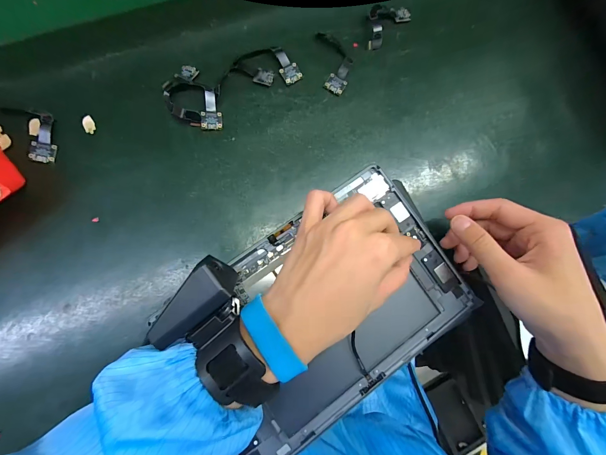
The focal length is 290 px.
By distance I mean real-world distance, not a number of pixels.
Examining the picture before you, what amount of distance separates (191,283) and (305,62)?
0.868ft

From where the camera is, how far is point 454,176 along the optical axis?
0.317 m

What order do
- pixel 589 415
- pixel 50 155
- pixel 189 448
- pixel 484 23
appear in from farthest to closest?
pixel 484 23 > pixel 50 155 > pixel 589 415 > pixel 189 448

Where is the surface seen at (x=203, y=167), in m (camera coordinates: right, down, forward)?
(-0.103, -0.062, 0.297)

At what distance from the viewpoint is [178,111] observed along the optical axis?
289mm

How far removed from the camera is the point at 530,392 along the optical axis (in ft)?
0.838

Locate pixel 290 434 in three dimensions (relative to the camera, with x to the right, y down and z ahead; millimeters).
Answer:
(-11, 181, 252)

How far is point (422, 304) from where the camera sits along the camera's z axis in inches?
11.04

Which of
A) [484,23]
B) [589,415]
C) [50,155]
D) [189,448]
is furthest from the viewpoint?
[484,23]

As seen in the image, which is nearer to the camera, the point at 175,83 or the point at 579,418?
the point at 579,418

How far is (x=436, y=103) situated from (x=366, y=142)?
0.312 ft

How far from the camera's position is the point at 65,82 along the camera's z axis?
0.291 meters

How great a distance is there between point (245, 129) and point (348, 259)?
7.48 inches

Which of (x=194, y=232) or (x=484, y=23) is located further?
(x=484, y=23)

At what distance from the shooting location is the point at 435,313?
277mm

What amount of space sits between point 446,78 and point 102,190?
1.289 ft

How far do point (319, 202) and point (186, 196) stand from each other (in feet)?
0.465

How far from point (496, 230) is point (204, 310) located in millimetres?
267

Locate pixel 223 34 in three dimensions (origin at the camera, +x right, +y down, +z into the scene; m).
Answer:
(-0.086, -0.209, 0.312)

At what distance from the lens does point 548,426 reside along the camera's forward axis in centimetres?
23.7

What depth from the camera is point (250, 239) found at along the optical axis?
11.32 inches

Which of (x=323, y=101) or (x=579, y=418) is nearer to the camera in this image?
(x=579, y=418)

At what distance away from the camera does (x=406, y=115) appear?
324mm
